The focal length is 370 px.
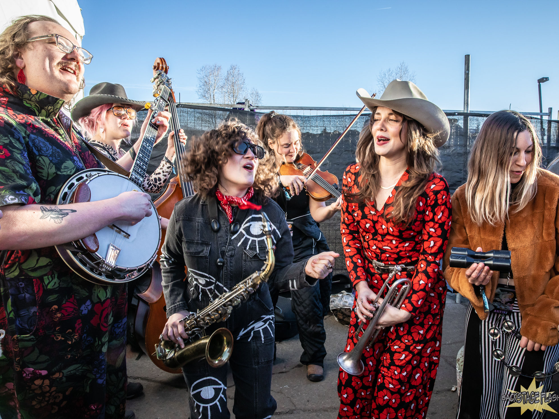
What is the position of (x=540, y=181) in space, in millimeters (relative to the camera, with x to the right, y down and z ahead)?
(1625, -177, 2303)

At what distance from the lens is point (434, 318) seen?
2.24 meters

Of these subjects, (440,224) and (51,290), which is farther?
(440,224)

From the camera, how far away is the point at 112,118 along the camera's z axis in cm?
366

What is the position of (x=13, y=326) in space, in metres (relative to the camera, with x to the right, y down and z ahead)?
(-1.24, 0.55, 1.72)

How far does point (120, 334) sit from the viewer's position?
247 cm

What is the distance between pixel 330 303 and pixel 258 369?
287 centimetres

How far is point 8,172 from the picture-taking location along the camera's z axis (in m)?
1.60

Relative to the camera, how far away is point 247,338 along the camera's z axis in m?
2.08

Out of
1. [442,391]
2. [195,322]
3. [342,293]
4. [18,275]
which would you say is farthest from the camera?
[342,293]

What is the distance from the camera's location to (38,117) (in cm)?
190

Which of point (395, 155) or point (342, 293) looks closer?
point (395, 155)

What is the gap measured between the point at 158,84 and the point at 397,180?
225cm

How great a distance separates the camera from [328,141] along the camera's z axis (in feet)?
21.8

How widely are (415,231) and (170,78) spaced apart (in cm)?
258

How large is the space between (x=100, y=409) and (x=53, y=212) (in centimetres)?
119

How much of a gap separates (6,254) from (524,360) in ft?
9.27

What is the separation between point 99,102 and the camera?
364cm

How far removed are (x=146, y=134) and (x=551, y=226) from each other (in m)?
2.75

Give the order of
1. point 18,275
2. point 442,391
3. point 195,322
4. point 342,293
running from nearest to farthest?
point 18,275, point 195,322, point 442,391, point 342,293

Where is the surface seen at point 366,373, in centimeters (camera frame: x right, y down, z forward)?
(53, 100, 227)

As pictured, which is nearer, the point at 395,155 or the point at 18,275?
the point at 18,275

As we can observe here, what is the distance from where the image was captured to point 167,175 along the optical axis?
339cm
